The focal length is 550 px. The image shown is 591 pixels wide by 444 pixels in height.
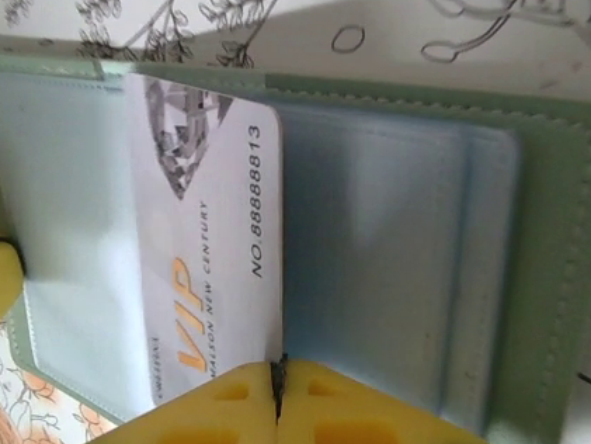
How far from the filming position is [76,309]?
149mm

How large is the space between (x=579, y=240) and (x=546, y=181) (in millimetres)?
10

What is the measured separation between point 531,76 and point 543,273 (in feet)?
0.101

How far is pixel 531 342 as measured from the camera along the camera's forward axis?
93 mm

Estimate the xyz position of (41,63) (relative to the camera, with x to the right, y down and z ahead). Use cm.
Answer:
(-6.4, -3.9, 13.1)

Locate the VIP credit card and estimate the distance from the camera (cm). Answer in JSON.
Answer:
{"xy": [208, 245], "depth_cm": 10.2}

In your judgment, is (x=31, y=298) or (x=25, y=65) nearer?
(x=25, y=65)

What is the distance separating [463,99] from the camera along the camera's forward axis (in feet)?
0.282

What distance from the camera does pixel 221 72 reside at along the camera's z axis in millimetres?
107

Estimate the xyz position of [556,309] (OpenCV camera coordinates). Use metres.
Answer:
(0.041, 0.014, 0.090)

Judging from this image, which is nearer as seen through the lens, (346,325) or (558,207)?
(558,207)

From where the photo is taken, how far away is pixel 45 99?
0.130 metres

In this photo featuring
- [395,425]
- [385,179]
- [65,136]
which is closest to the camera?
[395,425]

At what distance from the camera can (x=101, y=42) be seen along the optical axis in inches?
4.78

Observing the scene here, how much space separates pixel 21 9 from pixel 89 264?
0.221 feet

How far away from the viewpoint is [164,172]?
0.346ft

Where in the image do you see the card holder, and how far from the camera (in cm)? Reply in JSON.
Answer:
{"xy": [559, 252], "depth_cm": 8.6}

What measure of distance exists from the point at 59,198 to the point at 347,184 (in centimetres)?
8.1

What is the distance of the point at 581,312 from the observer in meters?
0.088
